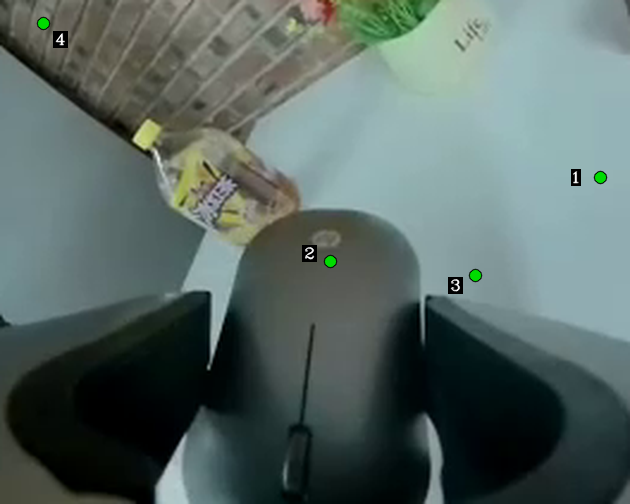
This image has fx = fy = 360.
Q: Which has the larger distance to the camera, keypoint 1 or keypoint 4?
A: keypoint 4
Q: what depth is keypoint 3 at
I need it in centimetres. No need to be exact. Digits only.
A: 24
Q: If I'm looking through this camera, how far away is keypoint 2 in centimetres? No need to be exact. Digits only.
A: 7
